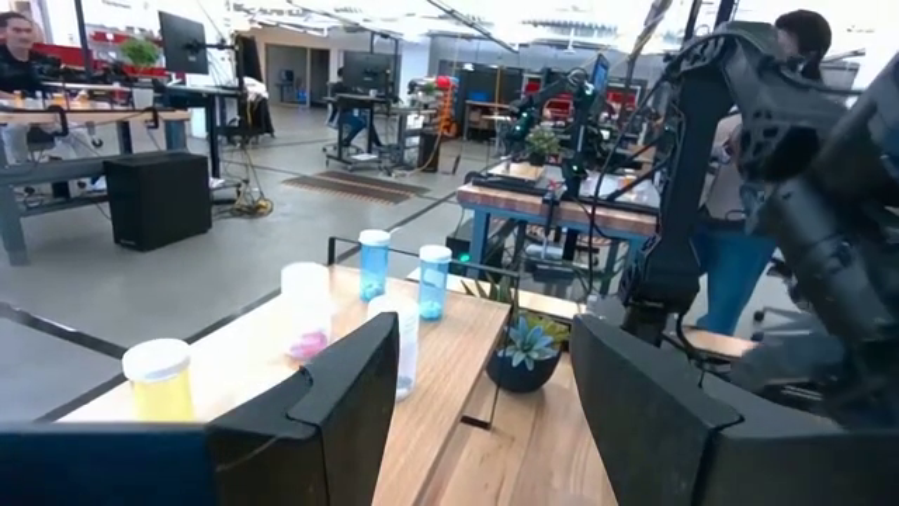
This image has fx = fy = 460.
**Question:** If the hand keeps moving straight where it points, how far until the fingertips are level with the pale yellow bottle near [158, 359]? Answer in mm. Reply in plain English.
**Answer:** The forward distance from the fingertips along the gripper's axis to the pale yellow bottle near [158, 359] is 85 mm.

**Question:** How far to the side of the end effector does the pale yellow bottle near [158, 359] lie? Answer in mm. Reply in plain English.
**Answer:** The left/right gap between the gripper fingers and the pale yellow bottle near [158, 359] measures 148 mm to the left.

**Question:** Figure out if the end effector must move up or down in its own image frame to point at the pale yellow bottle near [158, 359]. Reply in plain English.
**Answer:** For the fingers to point right at the pale yellow bottle near [158, 359], the wrist-cam view says move down.

